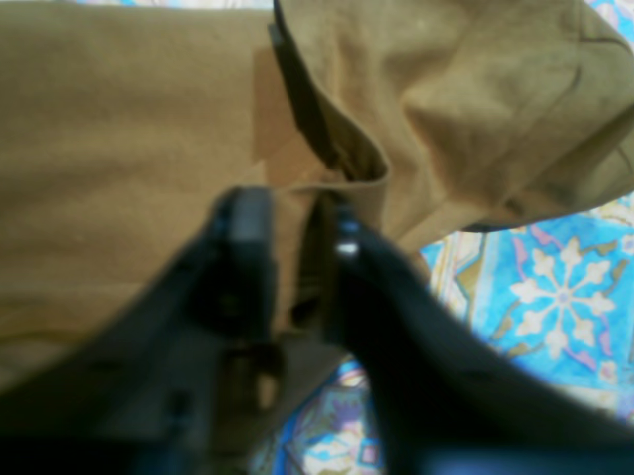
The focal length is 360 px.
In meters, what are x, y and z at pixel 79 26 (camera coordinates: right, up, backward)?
(-0.086, 0.077, -0.123)

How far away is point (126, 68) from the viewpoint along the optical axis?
0.13m

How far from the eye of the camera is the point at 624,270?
21.2 cm

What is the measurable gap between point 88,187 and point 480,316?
0.612ft

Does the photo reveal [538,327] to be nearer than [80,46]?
No

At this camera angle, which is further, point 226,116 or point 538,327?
point 538,327

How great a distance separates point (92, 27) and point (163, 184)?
0.203 feet

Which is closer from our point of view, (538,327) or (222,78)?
(222,78)

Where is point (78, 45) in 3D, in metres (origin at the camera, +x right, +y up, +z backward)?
(-0.086, 0.069, -0.123)

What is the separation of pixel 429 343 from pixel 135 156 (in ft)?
0.39

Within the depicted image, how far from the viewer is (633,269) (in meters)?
0.21

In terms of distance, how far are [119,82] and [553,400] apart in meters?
0.15

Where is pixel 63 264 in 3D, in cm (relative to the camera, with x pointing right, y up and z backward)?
(-9.2, -1.0, -12.4)

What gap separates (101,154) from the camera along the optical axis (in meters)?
0.12

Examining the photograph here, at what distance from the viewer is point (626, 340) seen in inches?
8.27

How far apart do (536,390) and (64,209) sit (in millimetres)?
144

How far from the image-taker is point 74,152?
12.3cm

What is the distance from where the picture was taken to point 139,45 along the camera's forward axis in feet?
0.42

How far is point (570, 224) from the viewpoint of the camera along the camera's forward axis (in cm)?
20.6

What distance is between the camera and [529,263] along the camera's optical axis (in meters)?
0.20

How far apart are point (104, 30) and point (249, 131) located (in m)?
0.06
